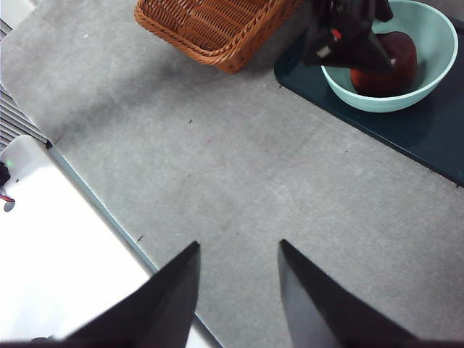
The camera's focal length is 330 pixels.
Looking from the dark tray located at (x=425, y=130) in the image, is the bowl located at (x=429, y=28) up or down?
up
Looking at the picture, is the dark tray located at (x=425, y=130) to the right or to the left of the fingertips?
right
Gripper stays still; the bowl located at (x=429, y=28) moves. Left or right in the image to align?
left
